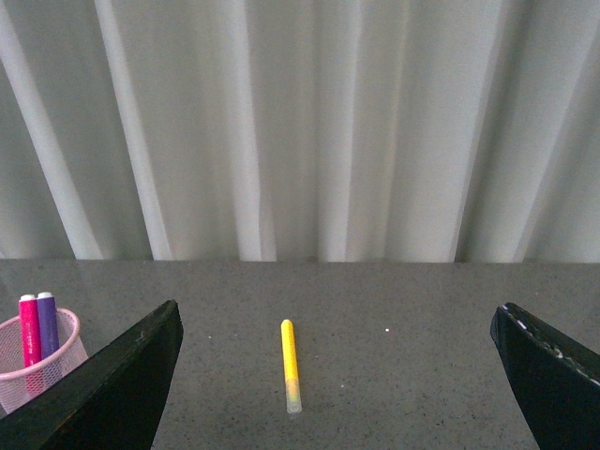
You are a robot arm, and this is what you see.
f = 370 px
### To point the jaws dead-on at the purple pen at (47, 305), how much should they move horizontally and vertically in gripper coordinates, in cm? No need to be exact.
You'd move 27 centimetres to the left and 18 centimetres down.

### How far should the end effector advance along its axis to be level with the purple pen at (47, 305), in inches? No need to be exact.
8 inches along the approach axis.

